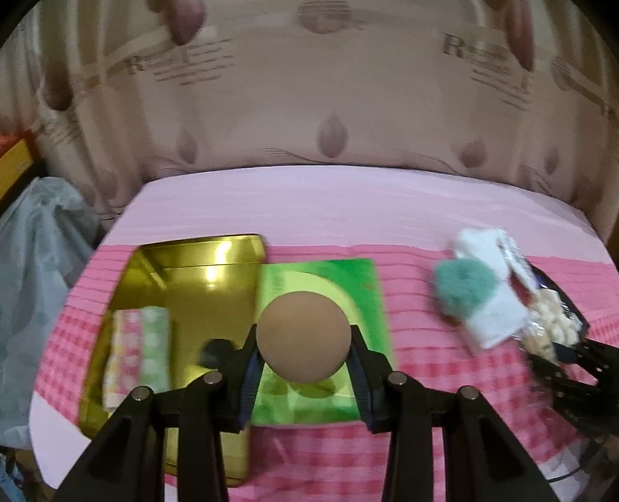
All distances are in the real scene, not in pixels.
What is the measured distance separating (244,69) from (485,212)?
46.8 cm

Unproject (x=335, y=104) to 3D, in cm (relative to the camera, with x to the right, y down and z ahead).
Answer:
(4.5, -24.7, 36.4)

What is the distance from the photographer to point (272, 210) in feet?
1.183

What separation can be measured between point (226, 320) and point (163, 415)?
0.618 feet

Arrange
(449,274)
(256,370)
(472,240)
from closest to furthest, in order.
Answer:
(256,370), (449,274), (472,240)

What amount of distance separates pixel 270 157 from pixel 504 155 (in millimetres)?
465

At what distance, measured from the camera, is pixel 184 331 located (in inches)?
9.07

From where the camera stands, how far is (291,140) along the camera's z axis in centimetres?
41.5

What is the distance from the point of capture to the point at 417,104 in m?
0.339

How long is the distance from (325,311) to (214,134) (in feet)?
1.444

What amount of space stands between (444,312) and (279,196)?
287 mm

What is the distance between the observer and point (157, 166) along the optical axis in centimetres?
46.9

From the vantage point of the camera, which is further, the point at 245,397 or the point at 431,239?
the point at 431,239

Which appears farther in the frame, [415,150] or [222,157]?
[222,157]

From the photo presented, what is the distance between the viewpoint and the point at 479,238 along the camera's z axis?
9.97 inches

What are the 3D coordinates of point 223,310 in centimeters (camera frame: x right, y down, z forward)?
(-9.2, 6.3, 24.9)

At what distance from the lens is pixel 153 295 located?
0.262 m

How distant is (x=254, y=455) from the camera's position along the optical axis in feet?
0.482

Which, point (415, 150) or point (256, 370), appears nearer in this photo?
point (256, 370)

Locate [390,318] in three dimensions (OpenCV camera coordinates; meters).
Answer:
(0.080, 0.066, 0.230)

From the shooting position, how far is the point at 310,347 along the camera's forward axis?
3.52 inches

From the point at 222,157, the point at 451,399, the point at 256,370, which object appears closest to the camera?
the point at 451,399

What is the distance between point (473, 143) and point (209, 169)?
52.8 centimetres
